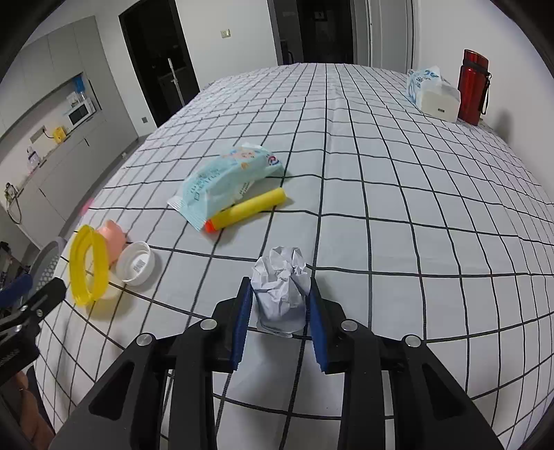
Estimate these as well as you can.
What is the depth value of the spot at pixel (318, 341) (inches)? Approximately 3.0 inches.
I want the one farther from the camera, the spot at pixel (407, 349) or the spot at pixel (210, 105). The spot at pixel (210, 105), I'd say.
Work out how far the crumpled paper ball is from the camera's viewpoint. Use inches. About 4.0 inches.
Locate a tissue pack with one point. (433, 92)
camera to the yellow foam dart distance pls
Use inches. Its depth is about 6.6 inches.
